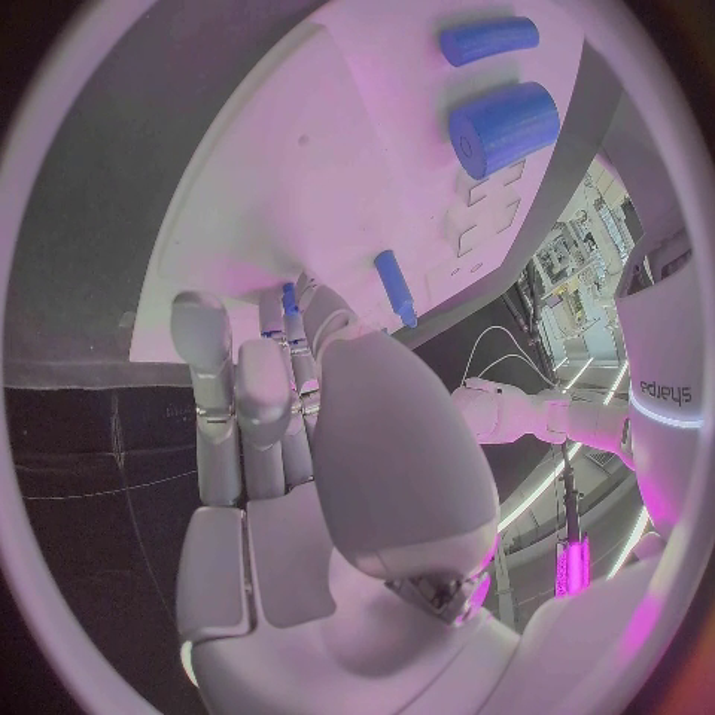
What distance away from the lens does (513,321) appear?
64.1 centimetres

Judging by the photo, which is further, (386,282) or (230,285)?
(386,282)

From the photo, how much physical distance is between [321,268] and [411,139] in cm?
9.0

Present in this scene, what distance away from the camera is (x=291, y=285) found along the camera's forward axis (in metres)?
0.131

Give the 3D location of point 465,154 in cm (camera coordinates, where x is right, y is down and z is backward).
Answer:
(6.2, -8.8, -7.7)

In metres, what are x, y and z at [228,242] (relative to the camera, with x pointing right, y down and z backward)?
(-0.062, -0.047, -0.085)

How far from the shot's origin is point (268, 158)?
0.205ft

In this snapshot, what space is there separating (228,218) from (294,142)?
0.041 metres

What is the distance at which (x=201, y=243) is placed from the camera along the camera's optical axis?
0.253 feet

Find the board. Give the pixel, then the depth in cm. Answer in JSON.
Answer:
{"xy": [343, 166], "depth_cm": 7.9}

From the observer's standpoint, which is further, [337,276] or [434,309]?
[434,309]

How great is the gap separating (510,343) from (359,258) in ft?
2.569

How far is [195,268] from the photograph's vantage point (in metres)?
0.087

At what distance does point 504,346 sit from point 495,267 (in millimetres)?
471

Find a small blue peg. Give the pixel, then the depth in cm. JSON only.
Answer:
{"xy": [291, 297], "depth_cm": 12.8}

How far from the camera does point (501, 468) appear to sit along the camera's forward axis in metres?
0.865

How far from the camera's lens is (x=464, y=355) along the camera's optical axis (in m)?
0.697

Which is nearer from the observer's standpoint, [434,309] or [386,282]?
[386,282]

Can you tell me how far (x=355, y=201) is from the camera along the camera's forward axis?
3.97 inches
